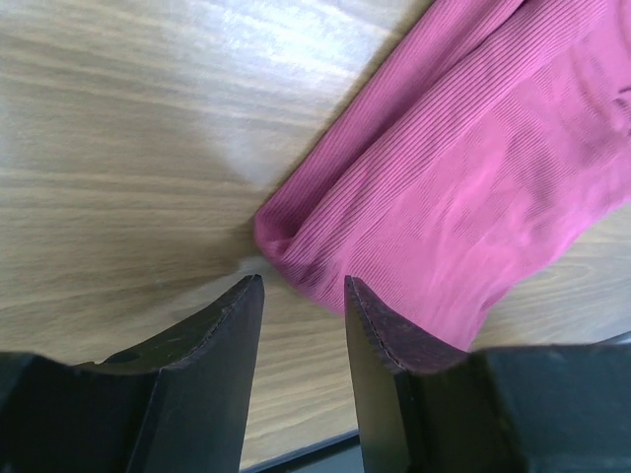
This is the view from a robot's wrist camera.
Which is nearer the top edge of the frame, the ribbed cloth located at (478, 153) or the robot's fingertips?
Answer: The ribbed cloth located at (478, 153) is closer to the top edge than the robot's fingertips.
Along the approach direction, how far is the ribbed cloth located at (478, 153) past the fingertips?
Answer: Still 71 mm.
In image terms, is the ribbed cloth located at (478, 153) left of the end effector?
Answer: no
